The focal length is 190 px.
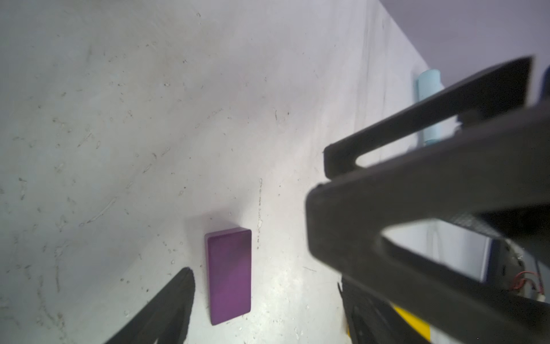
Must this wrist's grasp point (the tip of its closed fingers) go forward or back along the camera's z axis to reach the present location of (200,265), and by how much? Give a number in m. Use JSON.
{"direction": "forward", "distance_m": 0.045}

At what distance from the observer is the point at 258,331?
14.8cm

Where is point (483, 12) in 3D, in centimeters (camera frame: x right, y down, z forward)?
(31.7, -22.0, 28.7)

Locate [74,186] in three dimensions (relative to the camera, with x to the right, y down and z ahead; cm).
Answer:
(-12.4, 1.0, 12.2)

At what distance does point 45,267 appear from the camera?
0.363 feet

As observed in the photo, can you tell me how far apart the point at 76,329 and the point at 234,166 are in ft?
0.430

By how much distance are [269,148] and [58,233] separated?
151 mm

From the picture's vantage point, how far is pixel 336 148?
107mm

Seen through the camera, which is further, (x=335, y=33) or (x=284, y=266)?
(x=335, y=33)

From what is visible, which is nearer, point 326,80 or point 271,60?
point 271,60

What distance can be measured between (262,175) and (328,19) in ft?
0.695

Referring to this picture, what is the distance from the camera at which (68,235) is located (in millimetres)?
117

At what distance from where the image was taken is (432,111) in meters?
0.089

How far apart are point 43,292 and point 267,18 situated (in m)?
0.268

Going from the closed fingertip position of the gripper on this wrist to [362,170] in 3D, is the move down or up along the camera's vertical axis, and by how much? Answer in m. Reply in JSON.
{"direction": "up", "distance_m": 0.050}

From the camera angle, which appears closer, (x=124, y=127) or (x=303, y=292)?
(x=124, y=127)

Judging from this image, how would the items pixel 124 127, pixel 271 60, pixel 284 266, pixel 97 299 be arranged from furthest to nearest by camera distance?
pixel 271 60 → pixel 284 266 → pixel 124 127 → pixel 97 299

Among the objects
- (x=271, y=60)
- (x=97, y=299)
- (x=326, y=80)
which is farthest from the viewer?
(x=326, y=80)

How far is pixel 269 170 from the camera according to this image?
0.574 feet

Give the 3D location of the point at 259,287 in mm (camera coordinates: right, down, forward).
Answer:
(-9, 87, 153)

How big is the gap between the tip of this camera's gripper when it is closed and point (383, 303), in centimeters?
4.8

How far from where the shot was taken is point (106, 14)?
0.146 metres

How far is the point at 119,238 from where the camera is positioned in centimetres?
12.6

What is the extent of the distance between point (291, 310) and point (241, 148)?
0.134 meters

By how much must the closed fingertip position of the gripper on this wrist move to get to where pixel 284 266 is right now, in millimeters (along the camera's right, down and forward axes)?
(11, 26, 69)

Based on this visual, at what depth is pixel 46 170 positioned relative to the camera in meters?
0.118

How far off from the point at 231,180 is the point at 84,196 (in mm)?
94
